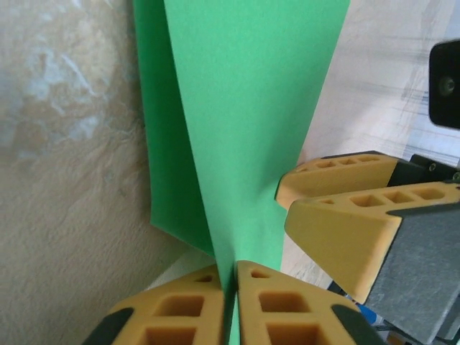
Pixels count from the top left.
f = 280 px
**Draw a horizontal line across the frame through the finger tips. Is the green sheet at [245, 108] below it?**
No.

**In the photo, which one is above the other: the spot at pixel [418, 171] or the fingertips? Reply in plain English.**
The spot at pixel [418, 171] appears above the fingertips in the photo.

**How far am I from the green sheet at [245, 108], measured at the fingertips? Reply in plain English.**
5.6 centimeters from the fingertips.

